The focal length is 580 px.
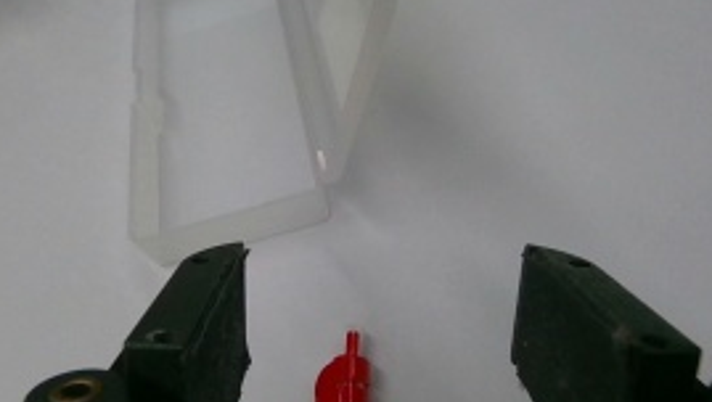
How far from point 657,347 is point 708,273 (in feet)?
0.419

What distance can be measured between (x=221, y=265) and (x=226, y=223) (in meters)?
0.113

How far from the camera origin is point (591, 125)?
0.218 meters

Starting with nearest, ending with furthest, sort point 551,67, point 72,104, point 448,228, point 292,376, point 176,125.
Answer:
point 292,376
point 448,228
point 551,67
point 176,125
point 72,104

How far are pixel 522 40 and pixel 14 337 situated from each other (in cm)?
23.5

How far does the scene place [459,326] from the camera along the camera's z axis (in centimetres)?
18.1

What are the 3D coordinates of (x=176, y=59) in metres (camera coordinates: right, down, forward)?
(-0.090, -0.070, 0.287)

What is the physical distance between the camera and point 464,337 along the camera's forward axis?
179mm

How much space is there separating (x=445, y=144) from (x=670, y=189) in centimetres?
7.8

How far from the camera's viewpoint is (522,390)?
0.166m

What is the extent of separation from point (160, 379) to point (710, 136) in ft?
0.675

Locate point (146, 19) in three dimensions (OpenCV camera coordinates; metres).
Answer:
(-0.112, -0.096, 0.307)

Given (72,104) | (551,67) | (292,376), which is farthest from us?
(72,104)

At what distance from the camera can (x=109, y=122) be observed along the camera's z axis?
269mm

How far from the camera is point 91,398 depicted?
6.2 cm

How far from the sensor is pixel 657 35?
0.237 m

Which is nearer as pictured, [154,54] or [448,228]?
[448,228]

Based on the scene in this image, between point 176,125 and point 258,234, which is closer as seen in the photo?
point 258,234

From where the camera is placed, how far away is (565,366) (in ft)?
0.275

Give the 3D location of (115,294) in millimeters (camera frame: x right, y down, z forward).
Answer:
(-92, 36, 212)

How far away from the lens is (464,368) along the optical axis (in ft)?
0.567

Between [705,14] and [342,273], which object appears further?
[705,14]

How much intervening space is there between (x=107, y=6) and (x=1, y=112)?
3.37 inches
